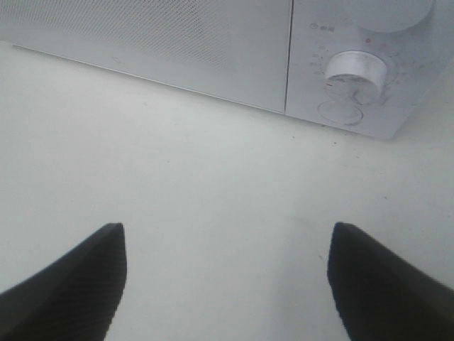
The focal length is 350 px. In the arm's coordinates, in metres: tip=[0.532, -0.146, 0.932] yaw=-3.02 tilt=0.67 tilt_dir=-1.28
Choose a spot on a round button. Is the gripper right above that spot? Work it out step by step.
Round button: pixel (355, 74)
Going straight down, the gripper lands at: (251, 258)
Gap right in the picture ≈ 0.069 m
Gap up in the picture ≈ 0.106 m
Picture right, in the arm's axes = (cos(yaw), sin(yaw)) = (cos(-3.02), sin(-3.02)) = (-0.993, -0.121)
Picture up, in the arm's axes = (-sin(yaw), cos(yaw)) = (0.121, -0.993)
Move = gap right × picture right + gap up × picture up = 0.069 × (-0.993, -0.121) + 0.106 × (0.121, -0.993) = (-0.056, -0.114) m
Target = tip + move = (0.532, -0.146) + (-0.056, -0.114) = (0.476, -0.260) m
Length of the move = √((-0.056)² + (-0.114)²) = 0.127 m
Lined up (within 0.02 m)? 0.127 ≥ 0.02, so no
